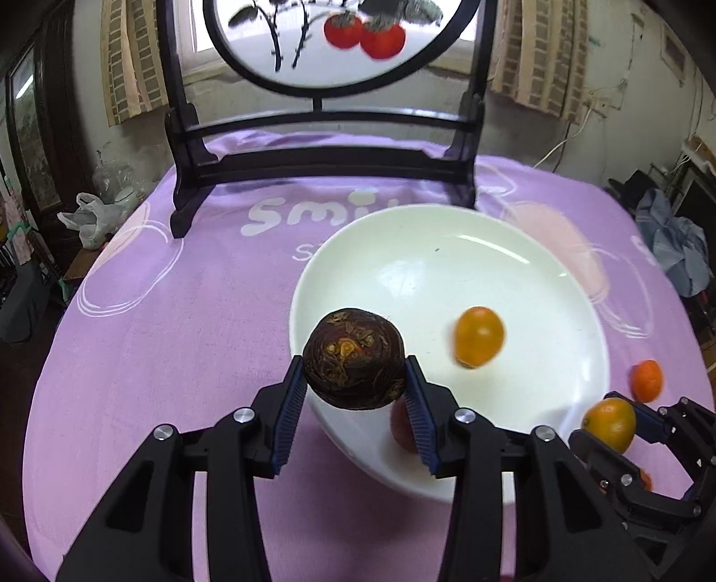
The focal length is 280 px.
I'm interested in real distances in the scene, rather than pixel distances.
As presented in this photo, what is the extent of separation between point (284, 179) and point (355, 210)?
0.11 m

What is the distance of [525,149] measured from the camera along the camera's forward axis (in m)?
0.80

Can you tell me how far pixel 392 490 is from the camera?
0.13 meters

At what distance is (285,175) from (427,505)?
349mm

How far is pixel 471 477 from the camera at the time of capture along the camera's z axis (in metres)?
0.05

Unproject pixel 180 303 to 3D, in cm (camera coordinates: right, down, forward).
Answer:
(-15.7, 1.1, 21.0)

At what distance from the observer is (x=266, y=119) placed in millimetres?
249

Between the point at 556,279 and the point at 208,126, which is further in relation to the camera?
the point at 208,126

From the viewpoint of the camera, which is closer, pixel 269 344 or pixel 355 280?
pixel 269 344

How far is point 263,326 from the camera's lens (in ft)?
0.66

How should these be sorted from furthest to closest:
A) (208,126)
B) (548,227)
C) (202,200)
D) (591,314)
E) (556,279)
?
(202,200), (548,227), (208,126), (556,279), (591,314)

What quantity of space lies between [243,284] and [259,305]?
3.0 centimetres

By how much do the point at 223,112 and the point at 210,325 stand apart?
91.1cm

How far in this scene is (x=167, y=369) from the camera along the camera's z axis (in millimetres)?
171

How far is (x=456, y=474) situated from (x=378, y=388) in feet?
0.15

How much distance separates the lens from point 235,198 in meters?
0.32

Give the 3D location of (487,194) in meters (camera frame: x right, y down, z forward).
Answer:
(0.176, -0.132, 0.332)

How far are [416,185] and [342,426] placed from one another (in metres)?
0.30

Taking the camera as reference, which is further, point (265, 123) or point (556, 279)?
point (265, 123)

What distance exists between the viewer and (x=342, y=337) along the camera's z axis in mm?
109

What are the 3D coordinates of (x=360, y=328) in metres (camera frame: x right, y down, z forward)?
(0.001, 0.015, 0.113)

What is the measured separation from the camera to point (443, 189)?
1.093ft

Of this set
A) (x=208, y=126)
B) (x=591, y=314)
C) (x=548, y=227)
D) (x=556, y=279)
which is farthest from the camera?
(x=548, y=227)
